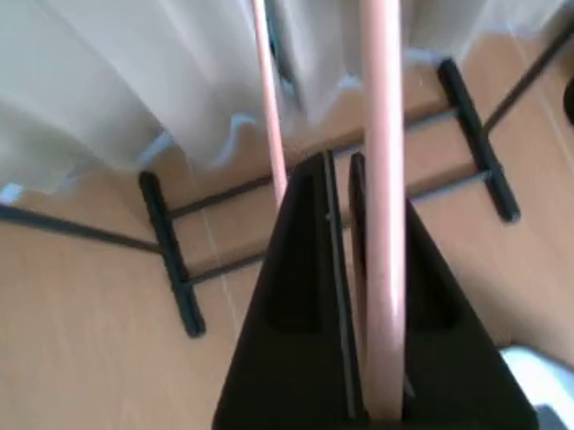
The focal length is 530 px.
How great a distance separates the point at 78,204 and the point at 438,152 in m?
0.89

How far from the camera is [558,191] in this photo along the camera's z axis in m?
1.19

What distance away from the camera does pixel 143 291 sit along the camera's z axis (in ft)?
4.16

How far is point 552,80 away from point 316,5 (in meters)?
0.71

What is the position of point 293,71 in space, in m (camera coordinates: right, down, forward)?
(0.012, -0.265, 0.969)

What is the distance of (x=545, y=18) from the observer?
118.7 cm

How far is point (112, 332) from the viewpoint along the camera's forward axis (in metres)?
1.26

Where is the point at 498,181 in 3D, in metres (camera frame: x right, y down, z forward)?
(0.478, -0.075, 1.176)

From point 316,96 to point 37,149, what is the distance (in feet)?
1.99

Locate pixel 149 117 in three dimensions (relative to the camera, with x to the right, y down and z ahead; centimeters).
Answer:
(-30.0, -21.5, 115.9)

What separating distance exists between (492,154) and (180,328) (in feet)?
2.69

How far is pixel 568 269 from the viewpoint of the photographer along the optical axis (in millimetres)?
1158

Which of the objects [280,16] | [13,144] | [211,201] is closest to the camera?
[280,16]

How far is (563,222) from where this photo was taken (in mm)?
1175

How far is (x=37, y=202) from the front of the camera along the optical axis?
134.4 cm

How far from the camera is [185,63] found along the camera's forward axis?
3.039ft

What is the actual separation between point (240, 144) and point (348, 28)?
16.58 inches

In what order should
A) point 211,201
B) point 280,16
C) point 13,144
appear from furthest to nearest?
1. point 211,201
2. point 13,144
3. point 280,16

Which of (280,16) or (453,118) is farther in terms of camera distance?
(453,118)

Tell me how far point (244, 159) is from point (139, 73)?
1.595ft

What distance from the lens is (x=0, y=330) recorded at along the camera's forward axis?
4.263 feet

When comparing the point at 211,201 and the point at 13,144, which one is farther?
the point at 211,201

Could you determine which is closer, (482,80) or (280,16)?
(280,16)
